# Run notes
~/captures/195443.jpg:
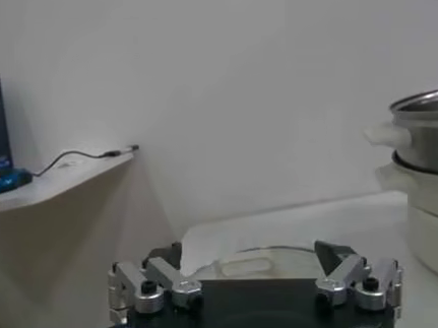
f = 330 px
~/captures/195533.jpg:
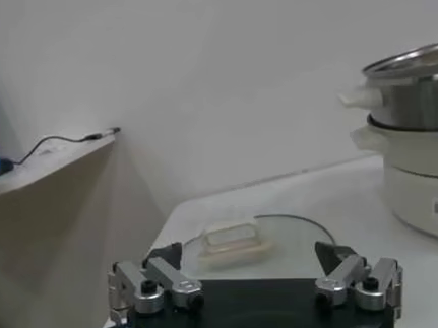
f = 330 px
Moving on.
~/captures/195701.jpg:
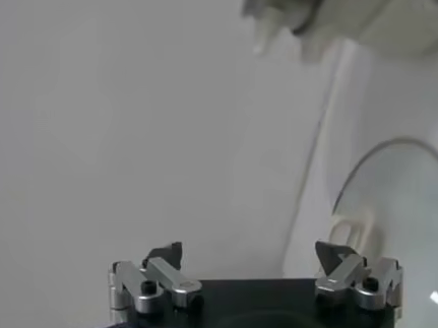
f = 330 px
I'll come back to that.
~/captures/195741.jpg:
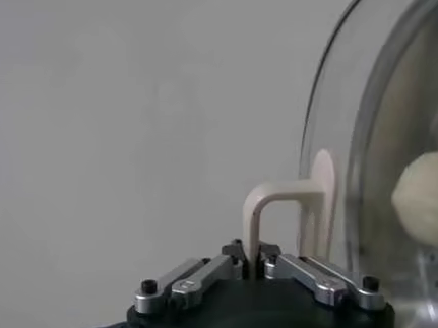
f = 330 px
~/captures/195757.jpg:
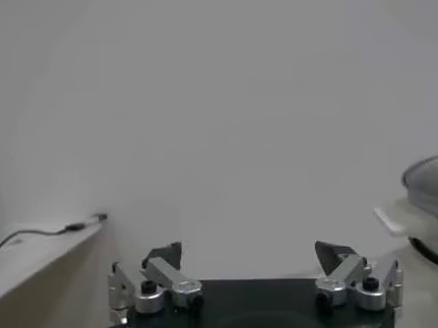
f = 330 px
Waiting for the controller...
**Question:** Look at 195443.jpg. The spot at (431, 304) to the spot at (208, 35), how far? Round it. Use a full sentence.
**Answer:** The spot at (431, 304) and the spot at (208, 35) sit about 64 cm from each other.

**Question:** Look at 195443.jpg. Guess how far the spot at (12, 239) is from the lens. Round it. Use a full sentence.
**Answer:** The spot at (12, 239) is at a depth of 95 cm.

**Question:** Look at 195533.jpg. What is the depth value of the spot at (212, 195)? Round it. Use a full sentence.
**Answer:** The estimated depth of the spot at (212, 195) from the camera is 82 cm.

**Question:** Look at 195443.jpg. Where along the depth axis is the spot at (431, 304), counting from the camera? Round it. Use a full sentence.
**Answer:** The photo places the spot at (431, 304) at a depth of 38 cm.

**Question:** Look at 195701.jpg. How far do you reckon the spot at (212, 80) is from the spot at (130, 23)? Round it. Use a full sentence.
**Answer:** The 3D distance between the spot at (212, 80) and the spot at (130, 23) comes to 20 cm.

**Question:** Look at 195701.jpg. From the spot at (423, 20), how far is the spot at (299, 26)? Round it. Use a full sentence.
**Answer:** Between the spot at (423, 20) and the spot at (299, 26), the distance is 12 cm.

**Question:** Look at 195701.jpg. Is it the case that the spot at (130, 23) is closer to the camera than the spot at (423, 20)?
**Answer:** No

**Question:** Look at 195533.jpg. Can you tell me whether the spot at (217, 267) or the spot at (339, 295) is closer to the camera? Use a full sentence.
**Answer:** Between the spot at (339, 295) and the spot at (217, 267), the nearer to the camera turns out to be the spot at (339, 295).

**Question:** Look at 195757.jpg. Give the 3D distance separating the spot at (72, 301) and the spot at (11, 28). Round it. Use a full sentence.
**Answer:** Measured in 3D, the distance from the spot at (72, 301) to the spot at (11, 28) is 59 cm.

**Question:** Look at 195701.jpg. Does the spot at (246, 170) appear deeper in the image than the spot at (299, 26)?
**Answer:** Yes

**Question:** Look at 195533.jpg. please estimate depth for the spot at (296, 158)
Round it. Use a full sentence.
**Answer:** The spot at (296, 158) appears at a camera distance of 79 cm.

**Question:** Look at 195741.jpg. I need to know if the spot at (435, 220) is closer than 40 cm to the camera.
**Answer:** Yes

